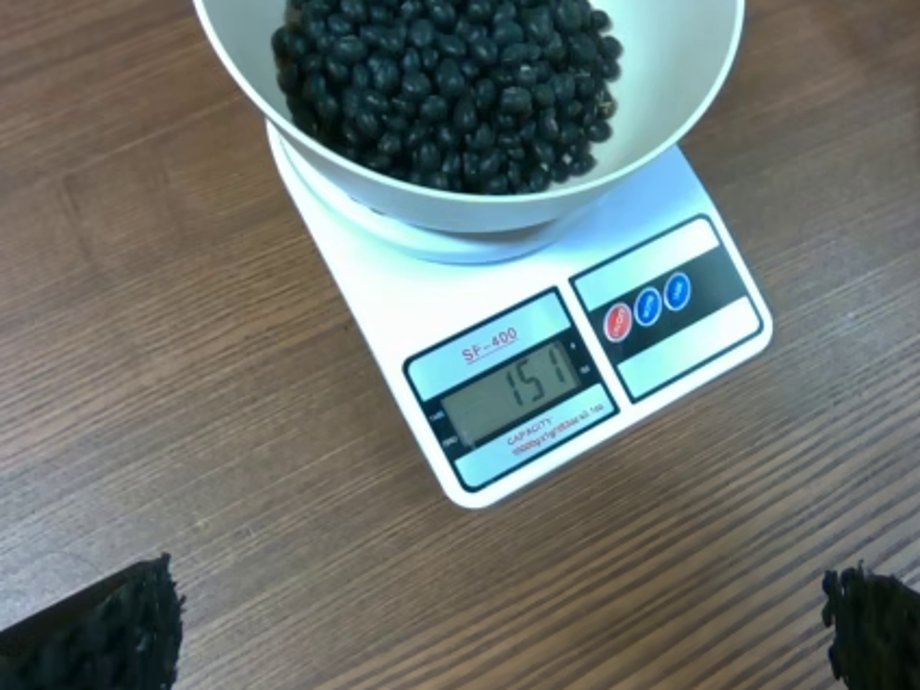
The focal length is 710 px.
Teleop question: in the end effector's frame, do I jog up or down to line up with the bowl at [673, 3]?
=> To aim directly at the bowl at [673, 3], the end effector must shift, in its own frame, up.
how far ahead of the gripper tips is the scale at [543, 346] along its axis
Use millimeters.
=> Approximately 175 millimeters.
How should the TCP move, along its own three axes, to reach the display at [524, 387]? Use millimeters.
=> Right: 1 millimeter, down: 57 millimeters and forward: 165 millimeters.
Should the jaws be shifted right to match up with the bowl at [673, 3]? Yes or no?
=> yes
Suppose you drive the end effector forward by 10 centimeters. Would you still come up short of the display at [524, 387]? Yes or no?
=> yes
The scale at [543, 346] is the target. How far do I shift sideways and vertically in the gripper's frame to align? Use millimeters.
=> To line the gripper up with the scale at [543, 346] in its own frame, it should move 8 millimeters to the right and 44 millimeters down.
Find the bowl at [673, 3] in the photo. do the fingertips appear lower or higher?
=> In the photo, the fingertips appear lower than the bowl at [673, 3].
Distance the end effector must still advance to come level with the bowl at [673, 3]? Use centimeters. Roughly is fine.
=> Roughly 21 centimeters.
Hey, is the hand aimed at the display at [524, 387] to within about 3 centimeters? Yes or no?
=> no
